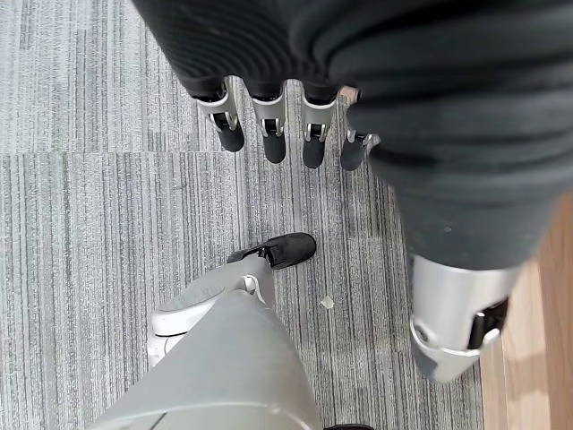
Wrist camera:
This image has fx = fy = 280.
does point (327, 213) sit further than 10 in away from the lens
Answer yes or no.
Yes
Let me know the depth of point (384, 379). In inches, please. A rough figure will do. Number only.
24
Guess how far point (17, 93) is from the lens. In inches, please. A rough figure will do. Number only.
22
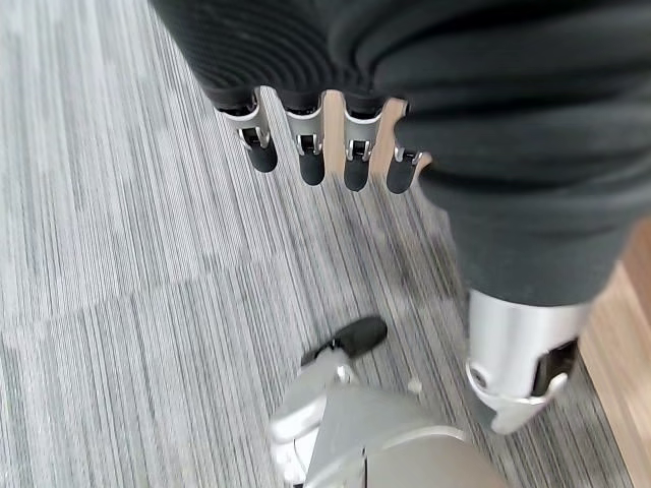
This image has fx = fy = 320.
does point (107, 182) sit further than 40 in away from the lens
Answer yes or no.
No
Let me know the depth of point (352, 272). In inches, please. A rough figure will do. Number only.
27
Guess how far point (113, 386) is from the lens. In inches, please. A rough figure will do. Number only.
25
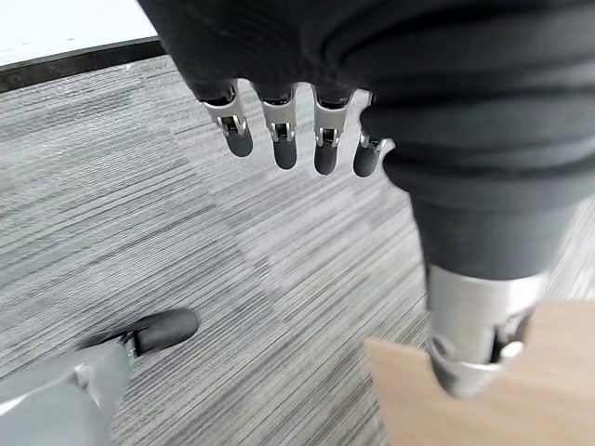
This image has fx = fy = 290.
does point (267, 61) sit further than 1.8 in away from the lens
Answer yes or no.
Yes
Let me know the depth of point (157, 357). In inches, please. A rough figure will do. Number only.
21
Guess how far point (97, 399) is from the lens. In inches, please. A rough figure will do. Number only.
10
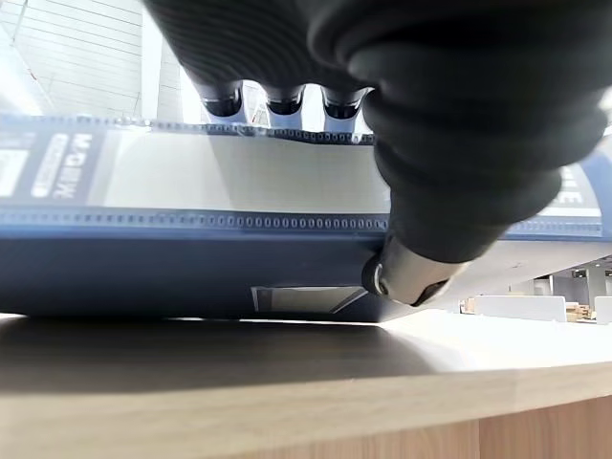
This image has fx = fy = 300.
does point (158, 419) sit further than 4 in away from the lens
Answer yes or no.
No
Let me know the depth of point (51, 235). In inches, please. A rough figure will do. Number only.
4
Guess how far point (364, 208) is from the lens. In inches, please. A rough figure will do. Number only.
4
